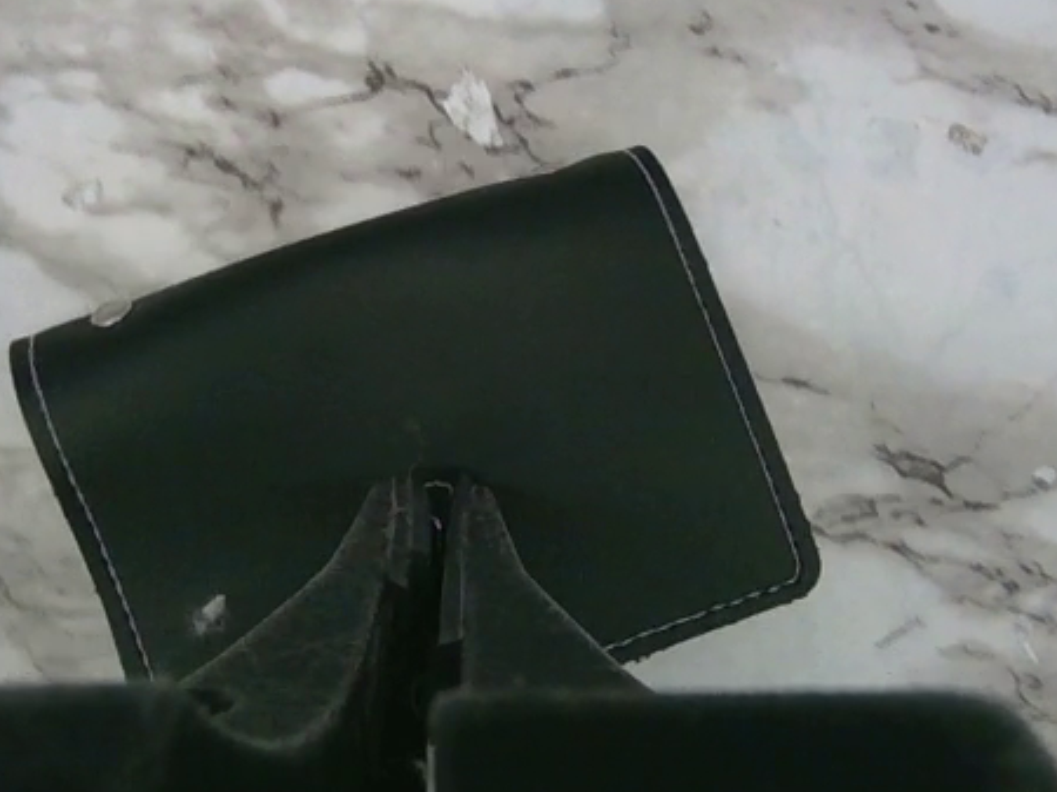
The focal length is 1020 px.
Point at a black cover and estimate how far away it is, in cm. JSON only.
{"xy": [485, 337], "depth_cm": 15.9}
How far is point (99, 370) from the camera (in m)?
0.156
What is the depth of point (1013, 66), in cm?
18.6
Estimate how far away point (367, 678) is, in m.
0.080
